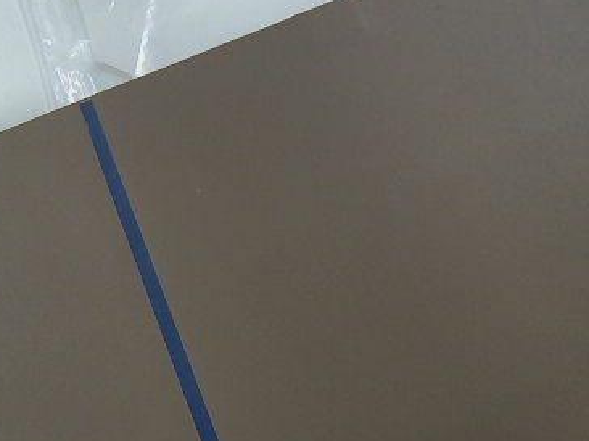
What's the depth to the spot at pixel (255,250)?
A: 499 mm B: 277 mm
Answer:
A
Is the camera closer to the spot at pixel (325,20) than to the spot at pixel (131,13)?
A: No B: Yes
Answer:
B
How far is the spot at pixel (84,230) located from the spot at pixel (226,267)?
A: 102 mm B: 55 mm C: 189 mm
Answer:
A
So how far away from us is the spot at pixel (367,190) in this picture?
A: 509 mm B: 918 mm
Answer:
A
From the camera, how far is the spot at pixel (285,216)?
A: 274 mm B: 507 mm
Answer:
B
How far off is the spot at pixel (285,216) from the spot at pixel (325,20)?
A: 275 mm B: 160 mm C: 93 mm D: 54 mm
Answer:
B
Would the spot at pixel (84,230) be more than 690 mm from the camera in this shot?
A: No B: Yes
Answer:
A
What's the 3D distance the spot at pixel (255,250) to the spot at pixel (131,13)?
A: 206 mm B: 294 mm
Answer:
B
